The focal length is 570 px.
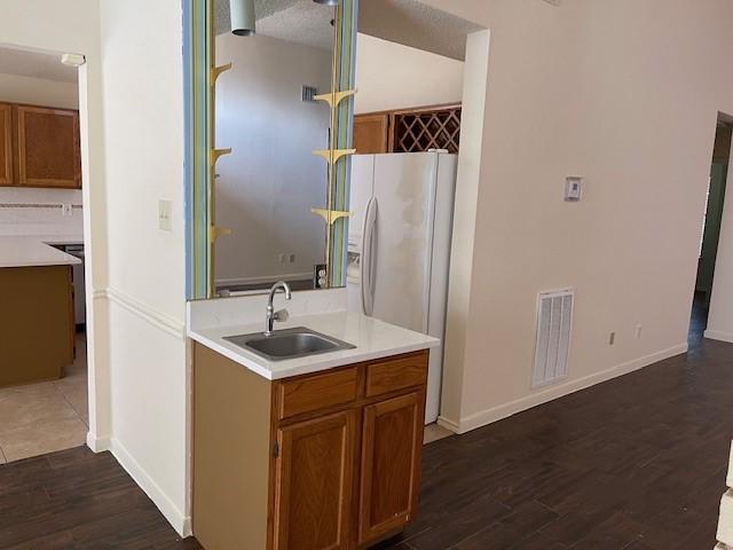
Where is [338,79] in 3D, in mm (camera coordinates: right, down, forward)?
(-129, -898, 2609)

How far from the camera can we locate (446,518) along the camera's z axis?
261 cm

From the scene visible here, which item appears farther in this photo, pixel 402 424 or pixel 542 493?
pixel 542 493

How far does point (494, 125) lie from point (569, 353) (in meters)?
1.89

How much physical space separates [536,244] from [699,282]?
22.6 feet

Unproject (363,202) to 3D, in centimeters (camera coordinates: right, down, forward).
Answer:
(-2, -48, 374)

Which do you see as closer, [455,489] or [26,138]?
[455,489]

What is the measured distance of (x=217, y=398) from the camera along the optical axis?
86.6 inches

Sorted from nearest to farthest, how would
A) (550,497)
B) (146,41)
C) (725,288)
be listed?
(146,41) → (550,497) → (725,288)

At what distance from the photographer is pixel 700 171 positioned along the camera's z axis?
5383 millimetres

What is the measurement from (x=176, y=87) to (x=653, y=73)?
390cm

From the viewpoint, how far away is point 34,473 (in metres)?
2.83

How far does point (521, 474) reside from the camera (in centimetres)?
304

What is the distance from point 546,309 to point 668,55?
2.45 meters

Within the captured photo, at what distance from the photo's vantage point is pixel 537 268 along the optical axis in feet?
12.6

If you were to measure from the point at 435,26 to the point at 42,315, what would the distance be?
333 cm

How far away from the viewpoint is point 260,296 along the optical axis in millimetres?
2469

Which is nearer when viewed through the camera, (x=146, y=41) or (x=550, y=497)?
(x=146, y=41)

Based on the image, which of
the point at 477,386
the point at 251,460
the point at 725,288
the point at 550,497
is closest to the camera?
the point at 251,460

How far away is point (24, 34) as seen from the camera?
2.59 metres

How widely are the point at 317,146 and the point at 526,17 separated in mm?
1691

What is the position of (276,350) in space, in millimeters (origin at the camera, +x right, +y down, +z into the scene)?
(-368, 307, 2324)

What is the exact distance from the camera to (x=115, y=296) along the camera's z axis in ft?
9.59
